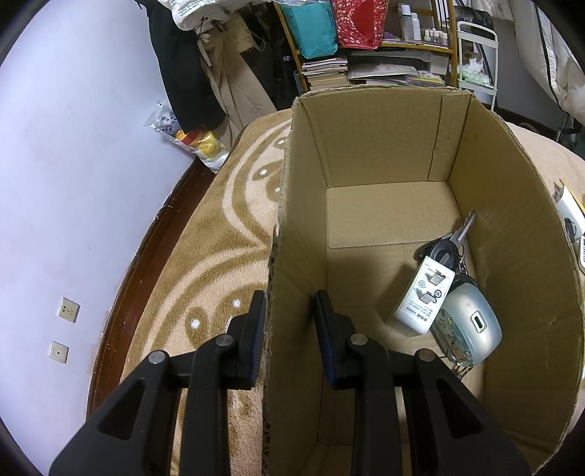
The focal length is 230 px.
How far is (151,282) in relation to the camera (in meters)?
0.891

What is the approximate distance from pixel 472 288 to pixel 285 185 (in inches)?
4.99

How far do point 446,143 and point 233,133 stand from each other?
946 millimetres

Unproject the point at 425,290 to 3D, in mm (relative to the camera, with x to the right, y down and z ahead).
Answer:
(80, 30, 112)

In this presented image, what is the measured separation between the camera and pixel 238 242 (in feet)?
0.835

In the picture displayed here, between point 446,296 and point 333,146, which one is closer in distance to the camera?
point 446,296

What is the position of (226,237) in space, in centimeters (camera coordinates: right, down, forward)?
(-7.5, -0.1, 26.5)

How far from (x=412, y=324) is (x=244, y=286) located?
6.37 inches

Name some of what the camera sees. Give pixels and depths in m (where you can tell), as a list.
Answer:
- white charger (426, 297): 0.111 m
- cardboard box (512, 205)

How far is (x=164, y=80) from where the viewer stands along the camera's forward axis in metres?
0.626

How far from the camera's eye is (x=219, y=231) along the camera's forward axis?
0.902 feet

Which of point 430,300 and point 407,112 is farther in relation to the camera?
point 407,112

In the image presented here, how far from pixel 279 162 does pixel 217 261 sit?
16.4cm

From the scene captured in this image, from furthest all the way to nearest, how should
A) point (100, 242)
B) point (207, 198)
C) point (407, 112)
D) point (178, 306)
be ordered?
point (100, 242)
point (207, 198)
point (178, 306)
point (407, 112)

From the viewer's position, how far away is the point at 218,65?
2.153ft

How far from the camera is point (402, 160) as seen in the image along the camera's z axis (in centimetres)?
18.1

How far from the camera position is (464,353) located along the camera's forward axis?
0.087 metres

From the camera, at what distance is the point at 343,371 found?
0.209 ft
